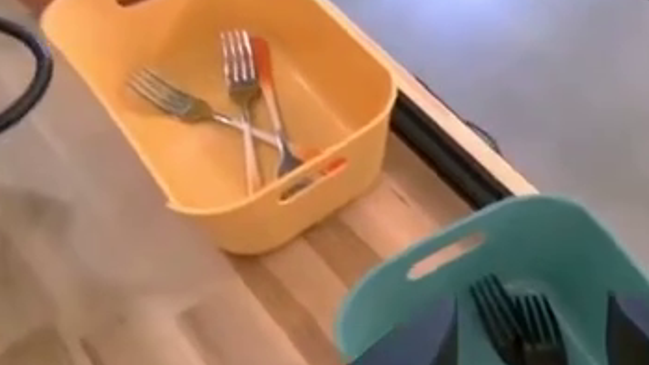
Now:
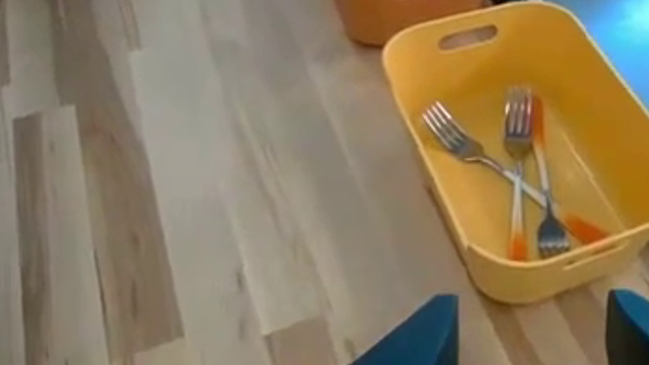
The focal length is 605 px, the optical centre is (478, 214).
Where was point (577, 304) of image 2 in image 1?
[328, 236]
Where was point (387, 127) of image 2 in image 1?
[98, 105]
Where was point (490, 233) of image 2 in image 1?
[226, 189]
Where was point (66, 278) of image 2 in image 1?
out of view
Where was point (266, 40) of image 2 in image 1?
out of view
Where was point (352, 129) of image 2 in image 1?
[56, 116]
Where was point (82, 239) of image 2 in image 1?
out of view
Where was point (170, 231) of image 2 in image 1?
out of view
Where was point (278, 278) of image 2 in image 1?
out of view
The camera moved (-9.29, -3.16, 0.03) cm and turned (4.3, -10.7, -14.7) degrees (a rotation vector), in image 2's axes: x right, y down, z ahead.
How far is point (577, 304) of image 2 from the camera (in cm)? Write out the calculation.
Same point in image 1: (328, 236)
Lens distortion: small
Corrected for the turn = (328, 236) rotated by (-4.3, 10.7, 14.7) degrees = (436, 256)
Shift in x = 436 - 577 = -141 px
Pixels from centre = 436 - 478 = -42 px
Depth = (focal length * move right - pixels from centre * move ahead) / shift = (605 * (-9.29) - (-42) * 0.03) / (-141) = (-5620.45 - (-1.26)) / (-141) = -5619.19 / (-141) = 39.9 cm
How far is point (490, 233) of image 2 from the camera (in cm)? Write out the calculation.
Same point in image 1: (226, 189)
Lens distortion: small
Corrected for the turn = (226, 189) rotated by (-4.3, 10.7, 14.7) degrees = (358, 189)
Shift in x = 358 - 490 = -132 px
Pixels from centre = 358 - 478 = -120 px
Depth = (focal length * move right - pixels from centre * move ahead) / shift = (605 * (-9.29) - (-120) * 0.03) / (-132) = (-5620.45 - (-3.6)) / (-132) = -5616.85 / (-132) = 42.6 cm
